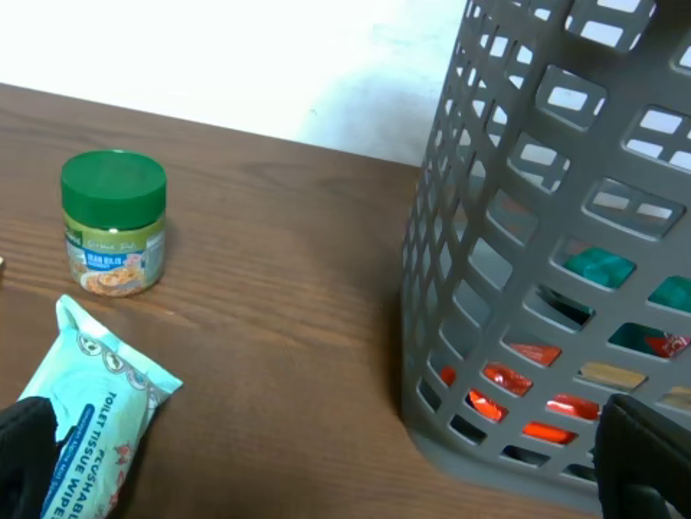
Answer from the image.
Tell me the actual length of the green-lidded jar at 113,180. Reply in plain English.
Maybe 0.100 metres.
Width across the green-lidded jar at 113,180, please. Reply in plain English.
Looks like 0.061 metres.
